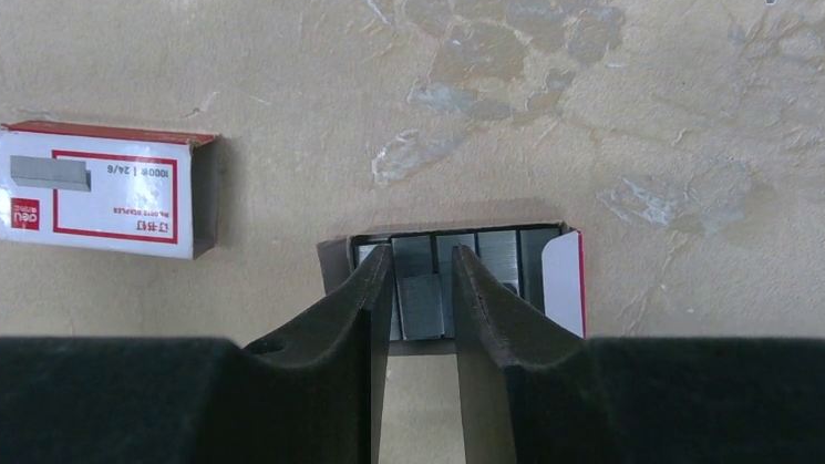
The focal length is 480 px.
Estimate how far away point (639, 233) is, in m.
0.16
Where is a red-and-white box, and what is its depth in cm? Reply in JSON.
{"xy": [102, 187], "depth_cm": 15.1}
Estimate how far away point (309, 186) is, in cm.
16.2
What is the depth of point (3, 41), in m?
0.16
